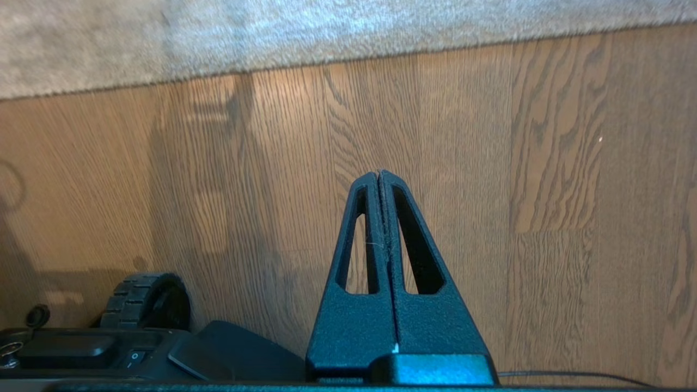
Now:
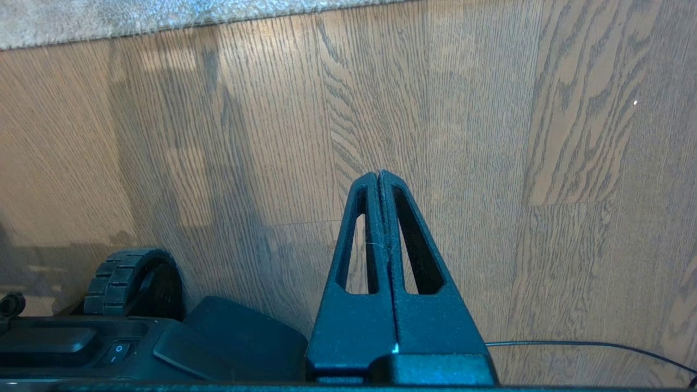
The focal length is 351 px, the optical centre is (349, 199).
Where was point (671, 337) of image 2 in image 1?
[667, 367]
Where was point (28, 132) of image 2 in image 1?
[66, 164]
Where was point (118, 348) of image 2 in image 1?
[134, 356]
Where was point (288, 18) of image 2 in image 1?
[300, 69]
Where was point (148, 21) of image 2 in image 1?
[182, 70]
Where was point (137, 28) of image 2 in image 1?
[173, 76]
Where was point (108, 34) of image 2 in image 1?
[147, 81]
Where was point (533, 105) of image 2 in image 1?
[512, 141]
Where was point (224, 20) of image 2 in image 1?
[246, 70]
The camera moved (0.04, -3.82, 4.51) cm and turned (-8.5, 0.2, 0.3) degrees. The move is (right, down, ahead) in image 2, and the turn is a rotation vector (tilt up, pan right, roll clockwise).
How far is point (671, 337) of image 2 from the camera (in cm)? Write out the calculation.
Same point in image 1: (667, 367)
Lens distortion: small
Without the rotation = (667, 367) rotated by (8.5, -0.2, -0.3) degrees = (648, 305)
Shift in y = 305 - 337 = -32 px
Pixels from centre = 305 - 199 = 106 px
Depth = (focal length · move down - pixels from centre · move ahead) / shift = (351 · (-3.82) - 106 · 4.51) / (-32) = (-1340.82 - 478.06) / (-32) = -1818.88 / (-32) = 56.8 cm
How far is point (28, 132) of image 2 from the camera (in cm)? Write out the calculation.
Same point in image 1: (66, 164)
Lens distortion: small
Without the rotation = (66, 164) rotated by (8.5, -0.2, -0.3) degrees = (56, 112)
Shift in x = 56 - 28 = 28 px
Pixels from centre = 56 - 349 = -293 px
Depth = (focal length · move right - pixels from centre · move ahead) / shift = (351 · 0.04 - (-293) · 4.51) / 28 = (14.04 - (-1321.43)) / 28 = 1335.47 / 28 = 47.7 cm
